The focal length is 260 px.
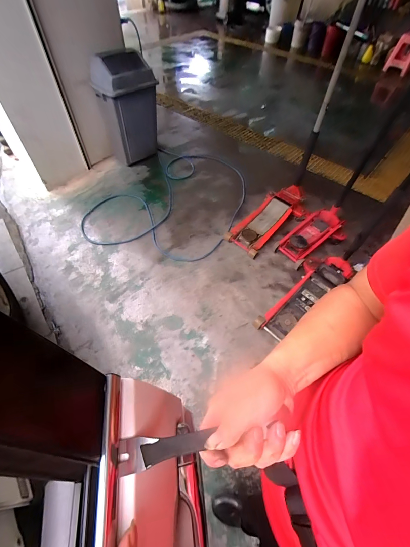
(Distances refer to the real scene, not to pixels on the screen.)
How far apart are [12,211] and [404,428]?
2633mm

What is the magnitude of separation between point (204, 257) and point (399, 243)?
1482 millimetres

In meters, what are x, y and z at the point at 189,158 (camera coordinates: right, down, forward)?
(-0.161, -1.152, 2.579)

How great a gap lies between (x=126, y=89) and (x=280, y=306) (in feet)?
6.080

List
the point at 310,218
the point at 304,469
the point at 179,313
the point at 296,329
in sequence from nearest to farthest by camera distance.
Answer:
the point at 304,469 < the point at 296,329 < the point at 179,313 < the point at 310,218

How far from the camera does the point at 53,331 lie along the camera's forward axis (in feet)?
5.074

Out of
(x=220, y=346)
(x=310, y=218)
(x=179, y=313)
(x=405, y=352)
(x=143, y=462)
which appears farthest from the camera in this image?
(x=310, y=218)

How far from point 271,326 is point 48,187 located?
2.075 metres

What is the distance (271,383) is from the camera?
288mm

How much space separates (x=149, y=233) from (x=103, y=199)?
0.556 metres

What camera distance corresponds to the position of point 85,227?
1.971 meters

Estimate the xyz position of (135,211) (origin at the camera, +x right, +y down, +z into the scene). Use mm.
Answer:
(-547, -486, 2009)

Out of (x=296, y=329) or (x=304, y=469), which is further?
(x=296, y=329)

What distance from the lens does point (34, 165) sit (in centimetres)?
204.6

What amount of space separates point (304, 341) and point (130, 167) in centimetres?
240.8

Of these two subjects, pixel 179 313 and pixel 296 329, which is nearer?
pixel 296 329

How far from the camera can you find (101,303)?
163.5cm

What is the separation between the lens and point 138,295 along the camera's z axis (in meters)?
1.630

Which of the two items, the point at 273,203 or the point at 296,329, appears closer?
the point at 296,329

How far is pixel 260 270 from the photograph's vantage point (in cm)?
170.8

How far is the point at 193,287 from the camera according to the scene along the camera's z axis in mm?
1634

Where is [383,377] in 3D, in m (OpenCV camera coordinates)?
(0.163, 0.095, 0.234)

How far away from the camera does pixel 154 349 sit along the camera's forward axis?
4.750 ft
